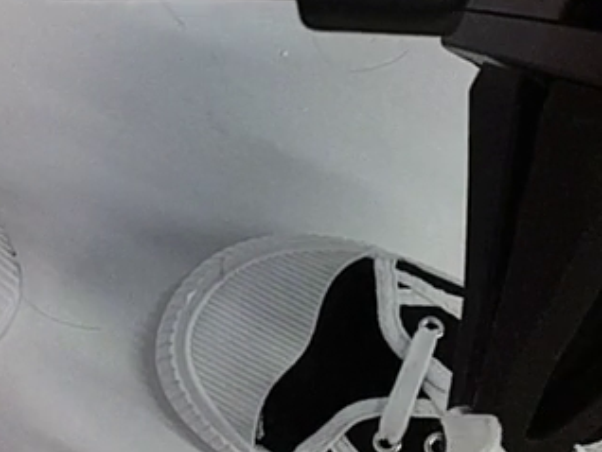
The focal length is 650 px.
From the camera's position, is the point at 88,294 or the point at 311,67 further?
the point at 311,67

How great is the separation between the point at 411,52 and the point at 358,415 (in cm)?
19.0

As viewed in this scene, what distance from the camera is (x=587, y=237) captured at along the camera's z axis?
8.7 centimetres

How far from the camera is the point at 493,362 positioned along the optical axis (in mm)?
110

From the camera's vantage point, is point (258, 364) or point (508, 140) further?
point (258, 364)

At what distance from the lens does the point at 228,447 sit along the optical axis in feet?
0.65

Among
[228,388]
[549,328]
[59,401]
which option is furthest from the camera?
[59,401]

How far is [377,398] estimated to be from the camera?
196 mm

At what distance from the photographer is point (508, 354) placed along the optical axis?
106mm

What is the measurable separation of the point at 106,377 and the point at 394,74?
189mm

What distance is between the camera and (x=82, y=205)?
0.855 ft

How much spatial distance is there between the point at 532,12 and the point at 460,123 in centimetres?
19.3

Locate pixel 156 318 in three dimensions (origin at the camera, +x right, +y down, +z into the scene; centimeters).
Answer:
(-5.6, 3.6, 24.5)

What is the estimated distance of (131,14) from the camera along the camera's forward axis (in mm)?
304

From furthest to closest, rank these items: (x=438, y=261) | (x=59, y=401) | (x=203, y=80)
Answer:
(x=203, y=80)
(x=438, y=261)
(x=59, y=401)

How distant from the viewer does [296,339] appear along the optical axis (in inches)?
8.15

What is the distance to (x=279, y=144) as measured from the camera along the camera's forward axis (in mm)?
280

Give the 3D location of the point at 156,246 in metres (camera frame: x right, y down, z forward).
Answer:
(-0.058, 0.009, 0.256)

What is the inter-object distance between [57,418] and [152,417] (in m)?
0.04

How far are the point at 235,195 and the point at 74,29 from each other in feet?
0.40

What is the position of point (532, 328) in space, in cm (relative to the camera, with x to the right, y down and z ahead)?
(3.8, 1.7, 10.0)

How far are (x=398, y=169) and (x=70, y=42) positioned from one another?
16.9 cm

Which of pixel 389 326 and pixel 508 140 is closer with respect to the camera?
pixel 508 140
